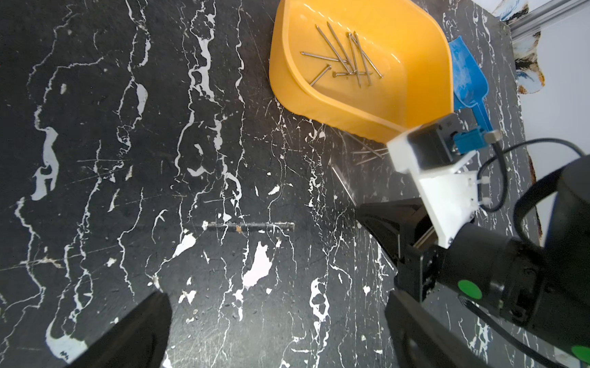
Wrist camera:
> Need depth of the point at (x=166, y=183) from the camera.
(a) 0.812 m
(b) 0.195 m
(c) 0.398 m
b
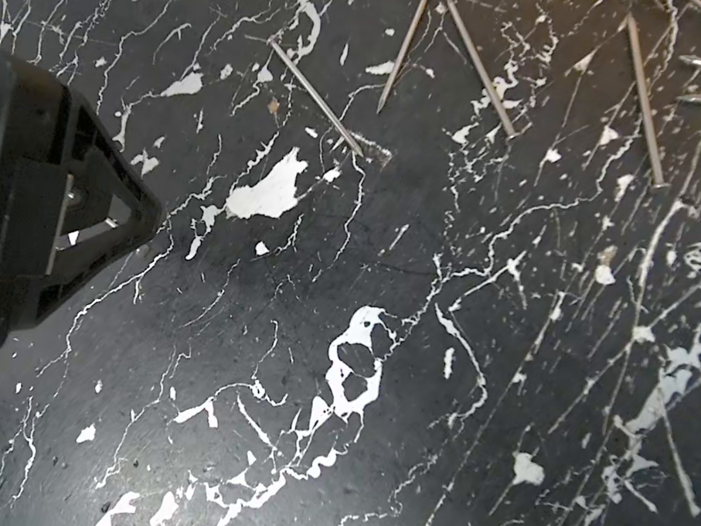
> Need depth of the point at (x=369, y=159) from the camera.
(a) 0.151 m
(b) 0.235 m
b
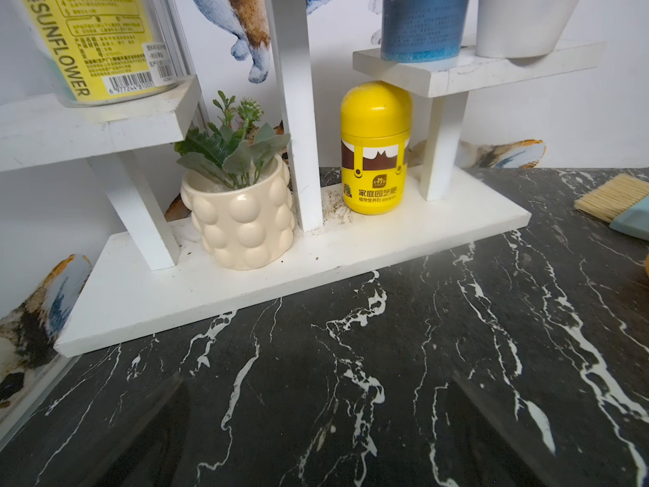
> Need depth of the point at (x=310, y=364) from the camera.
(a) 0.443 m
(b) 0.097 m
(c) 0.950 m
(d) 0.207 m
d
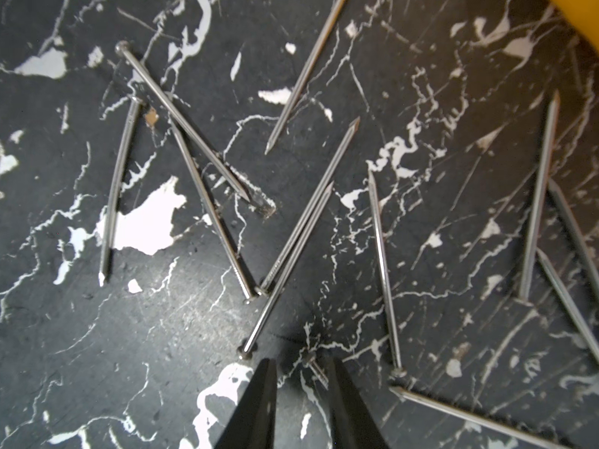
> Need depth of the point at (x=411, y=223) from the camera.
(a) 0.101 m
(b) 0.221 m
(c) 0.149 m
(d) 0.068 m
a
